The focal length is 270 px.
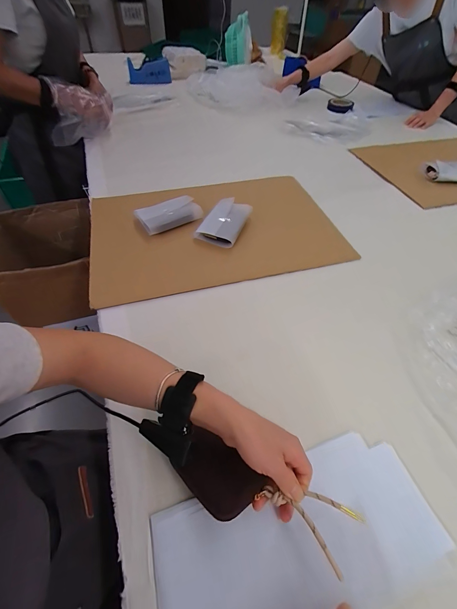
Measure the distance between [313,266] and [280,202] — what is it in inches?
7.63

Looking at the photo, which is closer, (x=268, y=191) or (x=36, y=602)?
(x=36, y=602)

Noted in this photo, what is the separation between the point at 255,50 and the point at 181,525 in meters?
2.285

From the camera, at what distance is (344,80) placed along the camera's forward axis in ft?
4.282

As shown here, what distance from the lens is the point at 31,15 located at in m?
0.691

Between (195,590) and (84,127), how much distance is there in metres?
1.092

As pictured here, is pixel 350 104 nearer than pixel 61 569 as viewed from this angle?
No

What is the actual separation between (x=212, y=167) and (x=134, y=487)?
947 millimetres

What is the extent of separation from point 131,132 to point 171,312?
84.4cm

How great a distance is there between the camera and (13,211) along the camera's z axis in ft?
2.717

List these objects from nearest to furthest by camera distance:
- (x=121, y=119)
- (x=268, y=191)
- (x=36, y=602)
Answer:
(x=36, y=602), (x=268, y=191), (x=121, y=119)

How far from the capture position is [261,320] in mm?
537

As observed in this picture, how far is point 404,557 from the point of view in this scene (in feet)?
0.977

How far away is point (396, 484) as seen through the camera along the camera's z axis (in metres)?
0.347

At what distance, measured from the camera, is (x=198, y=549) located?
1.026 feet

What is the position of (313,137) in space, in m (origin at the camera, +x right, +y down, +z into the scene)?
(0.309, -0.609, 0.998)

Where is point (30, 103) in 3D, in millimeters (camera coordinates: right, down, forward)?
(-537, -544, 742)

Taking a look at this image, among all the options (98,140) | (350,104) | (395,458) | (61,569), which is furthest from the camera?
(350,104)

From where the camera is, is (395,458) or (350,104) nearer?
(395,458)

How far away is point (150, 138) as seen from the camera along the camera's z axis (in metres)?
0.996

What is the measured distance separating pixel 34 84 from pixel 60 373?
2.739 feet

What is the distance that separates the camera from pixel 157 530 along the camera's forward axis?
0.315 metres

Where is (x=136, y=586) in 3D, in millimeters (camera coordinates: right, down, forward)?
(-102, 313, 304)
